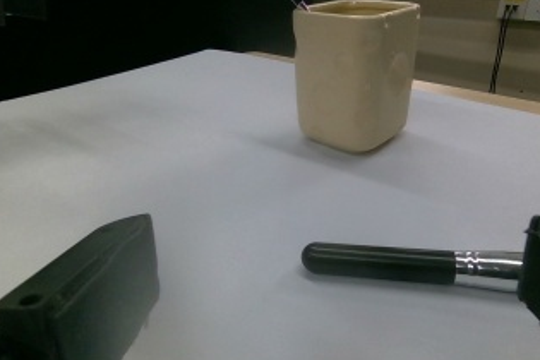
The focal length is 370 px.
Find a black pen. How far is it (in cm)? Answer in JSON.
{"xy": [345, 259], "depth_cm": 19.7}
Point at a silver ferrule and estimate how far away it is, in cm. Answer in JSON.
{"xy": [494, 264], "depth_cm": 18.4}
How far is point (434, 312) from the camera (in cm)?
18.2
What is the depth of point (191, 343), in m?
0.17
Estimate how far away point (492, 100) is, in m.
0.47
